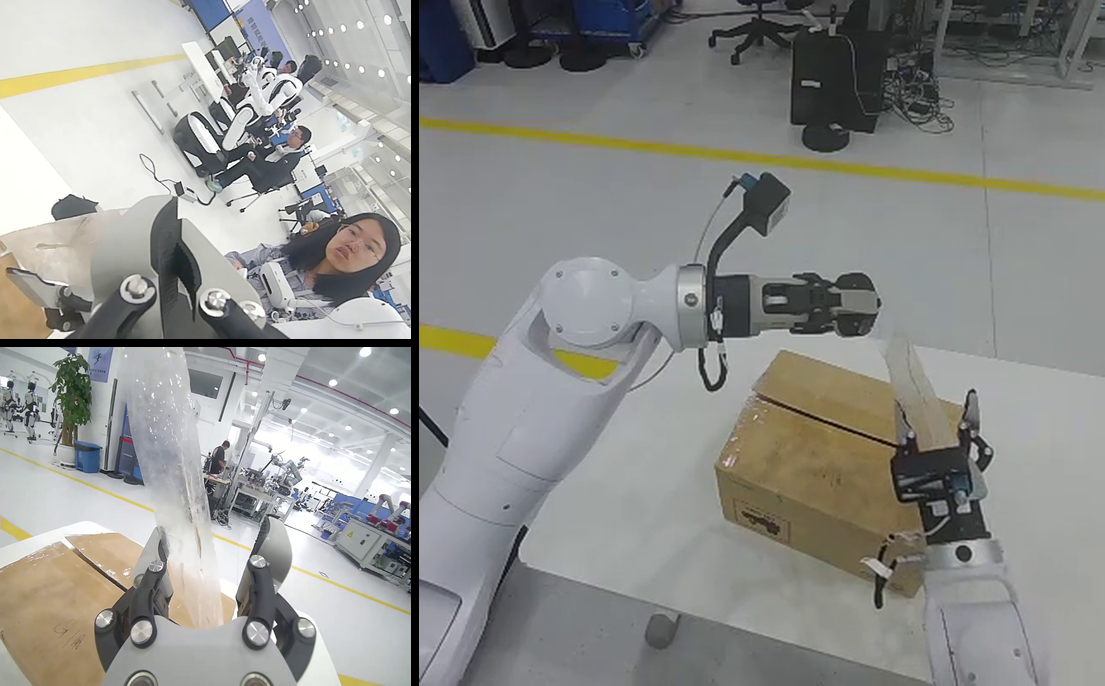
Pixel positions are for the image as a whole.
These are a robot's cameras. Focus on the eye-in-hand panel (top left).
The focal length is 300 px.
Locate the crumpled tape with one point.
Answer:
(54, 237)

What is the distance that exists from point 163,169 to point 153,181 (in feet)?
0.932

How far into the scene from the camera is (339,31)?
25.078 ft

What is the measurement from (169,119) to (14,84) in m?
1.872

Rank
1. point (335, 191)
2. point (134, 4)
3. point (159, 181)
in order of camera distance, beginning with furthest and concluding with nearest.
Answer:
point (335, 191) → point (134, 4) → point (159, 181)

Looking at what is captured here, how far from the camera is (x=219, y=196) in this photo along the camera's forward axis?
363.5cm

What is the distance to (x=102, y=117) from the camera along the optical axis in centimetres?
228.1

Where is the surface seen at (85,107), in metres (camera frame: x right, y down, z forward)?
(-0.838, -0.429, 2.147)

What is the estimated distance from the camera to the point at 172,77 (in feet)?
14.012

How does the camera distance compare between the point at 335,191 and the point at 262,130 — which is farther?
the point at 335,191

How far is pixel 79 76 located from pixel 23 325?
2.265 meters

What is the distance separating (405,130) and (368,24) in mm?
2533

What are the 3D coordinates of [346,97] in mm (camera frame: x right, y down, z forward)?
(3365, -1688, 7766)

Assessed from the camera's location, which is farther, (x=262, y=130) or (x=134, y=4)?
(x=134, y=4)

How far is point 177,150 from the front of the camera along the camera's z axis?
3.201 m

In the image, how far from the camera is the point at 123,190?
204.9 cm

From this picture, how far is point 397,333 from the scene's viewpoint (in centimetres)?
43.6

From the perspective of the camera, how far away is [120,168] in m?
2.144
